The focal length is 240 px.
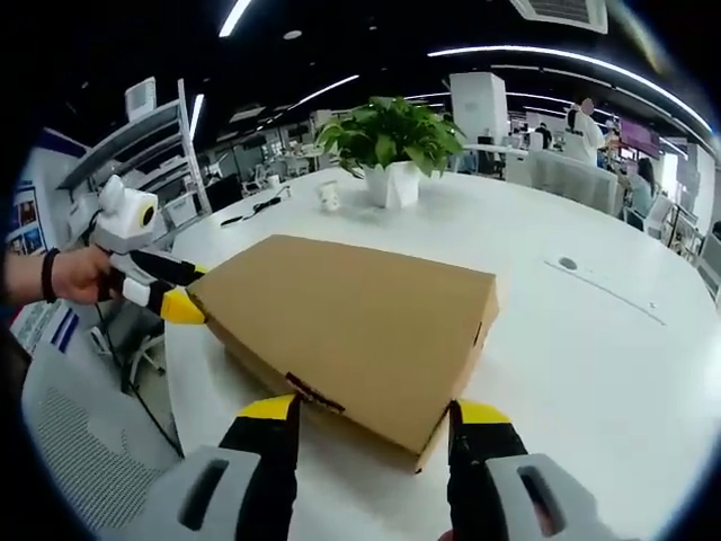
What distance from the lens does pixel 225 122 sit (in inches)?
154.93

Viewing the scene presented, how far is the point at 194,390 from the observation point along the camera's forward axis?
21.9cm

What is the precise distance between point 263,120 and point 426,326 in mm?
7018

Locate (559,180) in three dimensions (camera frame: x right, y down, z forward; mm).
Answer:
(792, -464, 690)

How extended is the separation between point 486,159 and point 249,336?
4.638m

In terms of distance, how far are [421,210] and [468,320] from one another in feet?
1.656

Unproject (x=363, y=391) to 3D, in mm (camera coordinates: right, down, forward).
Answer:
(-4, 47, 104)

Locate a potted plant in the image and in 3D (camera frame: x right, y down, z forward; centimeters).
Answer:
(391, 144), at (4.1, -30.6, 43.0)

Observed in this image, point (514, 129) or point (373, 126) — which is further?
point (514, 129)

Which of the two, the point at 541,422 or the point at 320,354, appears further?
the point at 541,422

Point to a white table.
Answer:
[608,338]

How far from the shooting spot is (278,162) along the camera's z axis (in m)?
4.554

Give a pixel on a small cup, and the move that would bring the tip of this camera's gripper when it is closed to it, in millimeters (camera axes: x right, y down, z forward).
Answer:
[328,196], offset (-134, -322, 503)

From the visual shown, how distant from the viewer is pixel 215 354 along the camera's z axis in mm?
268

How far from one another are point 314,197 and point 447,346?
0.877 m

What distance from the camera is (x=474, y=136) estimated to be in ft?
13.222

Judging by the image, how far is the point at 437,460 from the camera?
148 mm

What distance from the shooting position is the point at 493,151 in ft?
8.623

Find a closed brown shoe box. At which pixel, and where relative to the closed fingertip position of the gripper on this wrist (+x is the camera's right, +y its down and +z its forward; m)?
(354, 328), offset (-0.022, -0.033, 0.014)

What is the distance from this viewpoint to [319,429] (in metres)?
0.183

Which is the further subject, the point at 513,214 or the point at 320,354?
the point at 513,214
